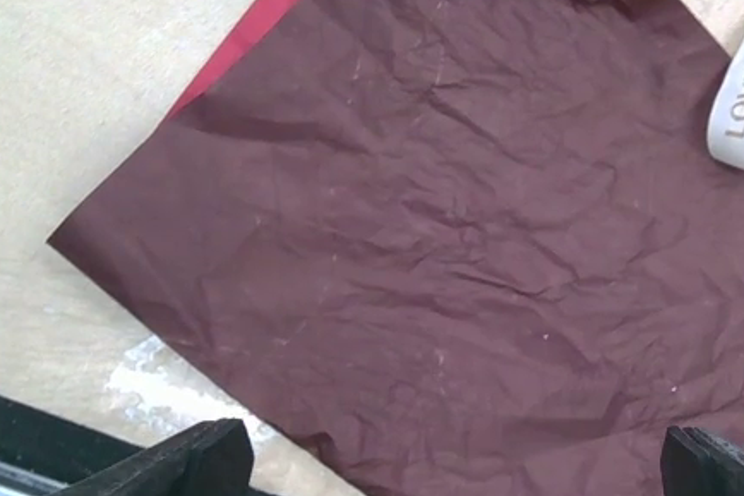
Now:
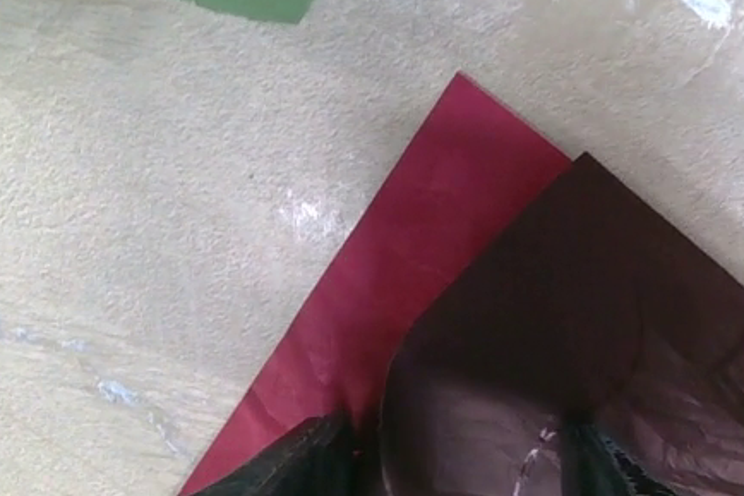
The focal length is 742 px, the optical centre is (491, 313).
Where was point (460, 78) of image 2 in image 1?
out of view
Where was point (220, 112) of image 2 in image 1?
out of view
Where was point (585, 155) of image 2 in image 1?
out of view
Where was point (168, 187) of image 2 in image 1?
out of view
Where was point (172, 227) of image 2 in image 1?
out of view
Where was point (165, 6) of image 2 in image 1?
out of view
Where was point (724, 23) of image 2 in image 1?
out of view
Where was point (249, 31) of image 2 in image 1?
out of view
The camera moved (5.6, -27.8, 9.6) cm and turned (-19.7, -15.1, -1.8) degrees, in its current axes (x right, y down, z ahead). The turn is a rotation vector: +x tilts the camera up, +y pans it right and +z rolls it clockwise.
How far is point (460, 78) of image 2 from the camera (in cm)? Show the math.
Match in image 1: out of view, so can't triangulate
Depth by eye: about 12.1 cm
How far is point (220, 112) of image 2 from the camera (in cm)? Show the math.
Match in image 1: out of view, so can't triangulate
Depth by eye: about 12.8 cm
